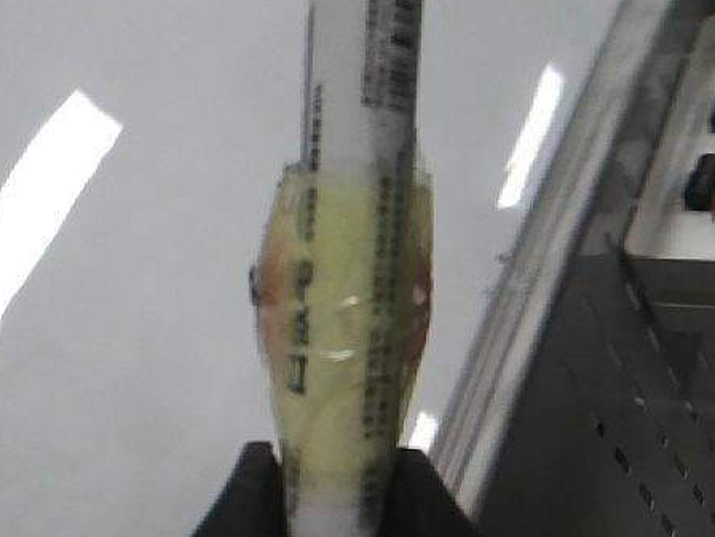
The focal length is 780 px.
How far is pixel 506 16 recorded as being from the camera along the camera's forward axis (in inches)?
12.06

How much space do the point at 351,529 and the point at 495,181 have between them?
18.4cm

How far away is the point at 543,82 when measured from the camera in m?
0.295

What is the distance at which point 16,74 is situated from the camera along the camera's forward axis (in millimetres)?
253

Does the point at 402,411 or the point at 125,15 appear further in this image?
the point at 125,15

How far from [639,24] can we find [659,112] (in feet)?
0.593

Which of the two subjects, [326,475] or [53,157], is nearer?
[326,475]

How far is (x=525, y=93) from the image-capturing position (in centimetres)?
29.2

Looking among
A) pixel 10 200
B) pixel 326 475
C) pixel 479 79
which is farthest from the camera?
pixel 479 79

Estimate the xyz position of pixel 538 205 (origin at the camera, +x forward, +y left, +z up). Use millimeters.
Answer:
(268, -61, 21)

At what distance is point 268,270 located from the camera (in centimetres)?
11.3

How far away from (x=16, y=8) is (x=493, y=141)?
0.168 meters

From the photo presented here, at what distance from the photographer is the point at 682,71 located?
50.3 centimetres

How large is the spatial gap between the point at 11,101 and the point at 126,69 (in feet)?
0.124

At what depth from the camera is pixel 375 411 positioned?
0.108 m

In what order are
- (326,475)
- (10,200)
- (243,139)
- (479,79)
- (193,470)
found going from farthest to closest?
(479,79), (243,139), (10,200), (193,470), (326,475)

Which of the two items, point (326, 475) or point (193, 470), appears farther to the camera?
point (193, 470)

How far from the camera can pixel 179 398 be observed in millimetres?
221

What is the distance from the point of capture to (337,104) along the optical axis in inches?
4.05

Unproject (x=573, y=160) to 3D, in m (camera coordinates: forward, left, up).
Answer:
(0.276, -0.075, 0.037)

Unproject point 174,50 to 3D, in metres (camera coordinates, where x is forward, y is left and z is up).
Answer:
(0.270, 0.063, 0.074)

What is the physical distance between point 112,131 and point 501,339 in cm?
14.0

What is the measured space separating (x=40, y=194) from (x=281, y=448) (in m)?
0.161
